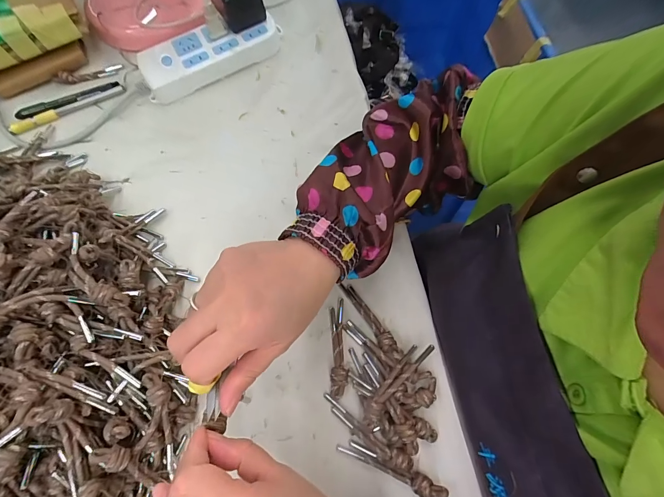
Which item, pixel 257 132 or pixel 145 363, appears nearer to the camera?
pixel 145 363

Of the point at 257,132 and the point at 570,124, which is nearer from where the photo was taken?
the point at 570,124

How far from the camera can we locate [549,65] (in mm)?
249

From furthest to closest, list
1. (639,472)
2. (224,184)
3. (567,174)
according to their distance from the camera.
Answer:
(224,184) → (567,174) → (639,472)

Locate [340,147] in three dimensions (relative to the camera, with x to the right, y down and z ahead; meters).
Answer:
(0.009, -0.096, 0.318)

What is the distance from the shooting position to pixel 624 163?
0.205 meters

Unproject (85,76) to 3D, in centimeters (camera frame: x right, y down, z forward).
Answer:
(-34.6, -24.3, 47.1)

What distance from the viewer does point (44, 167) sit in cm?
40.9

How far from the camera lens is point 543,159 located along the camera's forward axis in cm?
23.9

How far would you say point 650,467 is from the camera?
16.2 centimetres

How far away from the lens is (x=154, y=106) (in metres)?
0.440

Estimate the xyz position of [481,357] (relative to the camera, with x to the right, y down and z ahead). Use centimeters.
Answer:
(12.0, 8.8, 26.9)

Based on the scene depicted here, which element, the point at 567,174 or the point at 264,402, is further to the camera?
the point at 264,402

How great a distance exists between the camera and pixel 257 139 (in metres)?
0.415

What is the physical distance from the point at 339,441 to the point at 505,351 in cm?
16.0

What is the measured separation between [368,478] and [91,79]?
0.599 meters

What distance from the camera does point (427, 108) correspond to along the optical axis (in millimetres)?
303

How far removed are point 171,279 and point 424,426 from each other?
279 millimetres

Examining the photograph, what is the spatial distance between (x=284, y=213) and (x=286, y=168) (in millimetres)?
59

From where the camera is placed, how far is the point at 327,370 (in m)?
0.316

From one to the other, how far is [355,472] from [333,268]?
0.598ft

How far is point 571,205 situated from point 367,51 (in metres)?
1.073

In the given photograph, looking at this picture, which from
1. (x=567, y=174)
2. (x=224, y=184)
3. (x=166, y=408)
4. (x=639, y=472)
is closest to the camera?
(x=639, y=472)
